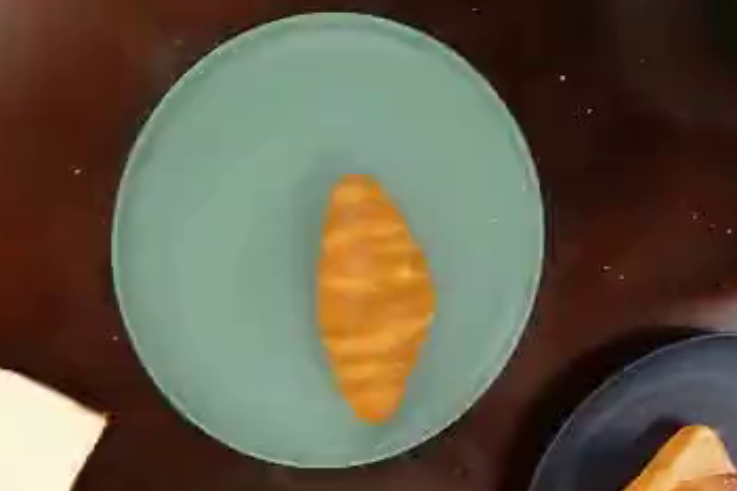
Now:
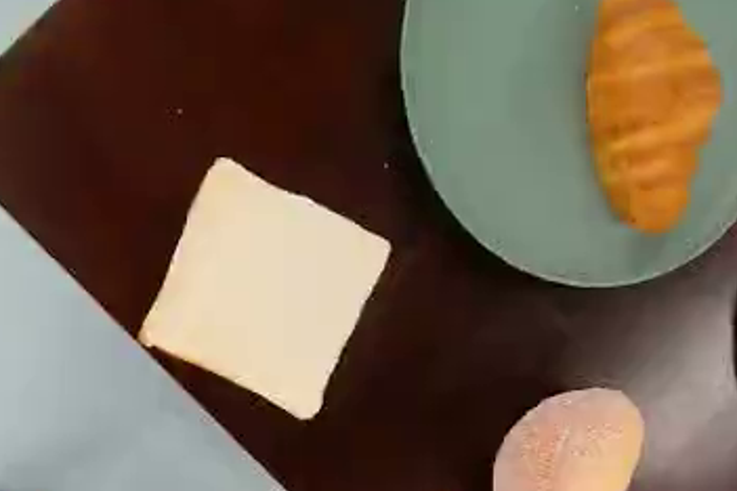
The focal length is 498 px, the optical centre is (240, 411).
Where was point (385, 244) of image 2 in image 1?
[99, 420]
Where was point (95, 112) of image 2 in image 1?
out of view
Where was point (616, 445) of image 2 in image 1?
out of view
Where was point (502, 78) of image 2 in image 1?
[230, 266]
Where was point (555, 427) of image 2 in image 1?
out of view
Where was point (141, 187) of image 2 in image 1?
out of view
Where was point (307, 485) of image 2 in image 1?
out of view
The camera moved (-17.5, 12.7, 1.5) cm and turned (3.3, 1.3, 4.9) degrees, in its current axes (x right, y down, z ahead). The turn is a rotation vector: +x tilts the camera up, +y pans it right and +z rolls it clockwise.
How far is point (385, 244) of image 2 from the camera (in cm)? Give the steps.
In image 1: (99, 420)
Lens distortion: small
With the camera's turn undone = (99, 420) rotated by (-3.3, -1.3, -4.9) degrees = (89, 462)
Disparity in x = 89 − 385 = -296 px
Pixels from centre = 89 − 240 = -151 px
Depth = (focal length × move right − pixels from centre × move ahead) / disparity = (498 × (-17.5) − (-151) × 1.5) / (-296) = (-8715 − (-226.5)) / (-296) = -8488.5 / (-296) = 28.7 cm
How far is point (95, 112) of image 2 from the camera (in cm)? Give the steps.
In image 1: out of view, so can't triangulate
Depth by eye ≈ 27.8 cm
